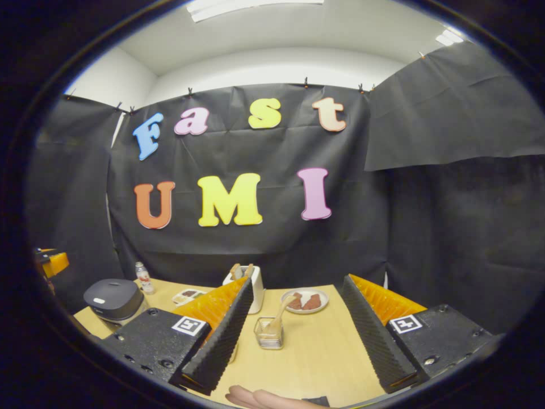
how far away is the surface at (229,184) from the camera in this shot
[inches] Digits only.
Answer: 39.2
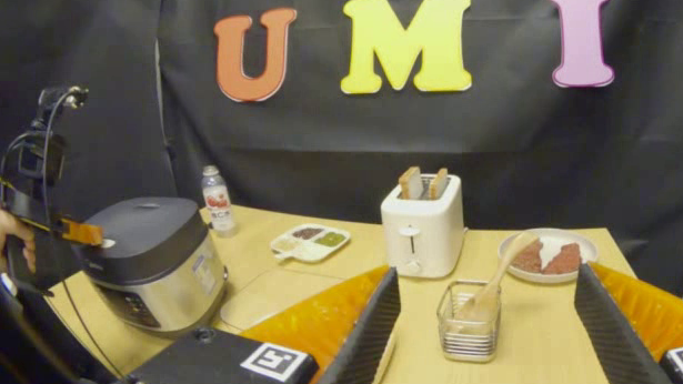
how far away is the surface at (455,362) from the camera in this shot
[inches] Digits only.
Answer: 16.5
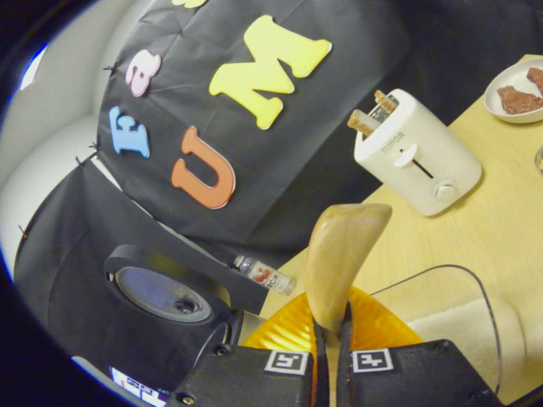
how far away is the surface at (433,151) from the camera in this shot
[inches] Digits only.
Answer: 8.4
